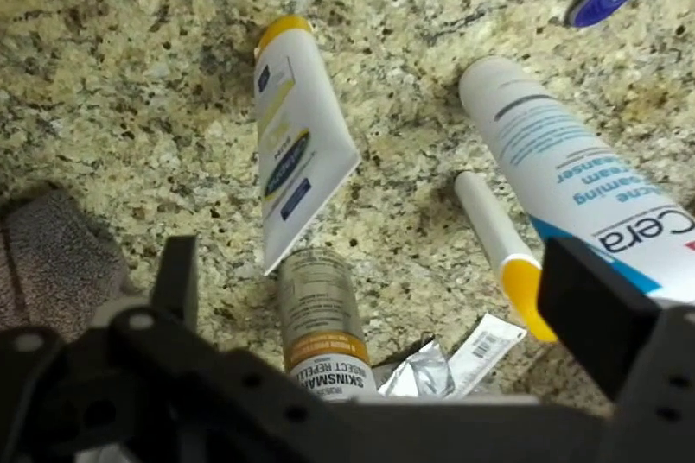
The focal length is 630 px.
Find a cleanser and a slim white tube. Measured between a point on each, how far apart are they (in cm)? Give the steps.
Cleanser: at (600, 181), depth ≈ 25.5 cm
Slim white tube: at (497, 236), depth ≈ 34.8 cm
Gap across the image ≈ 3.0 cm
Depth gap = 34.8 − 25.5 = 9.3 cm
Distance = √(gap across the image² + depth gap²) = √(3.0² + 9.3²) = 9.8 cm
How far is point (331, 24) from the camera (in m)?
0.347
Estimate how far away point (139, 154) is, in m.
0.387
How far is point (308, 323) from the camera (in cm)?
38.4
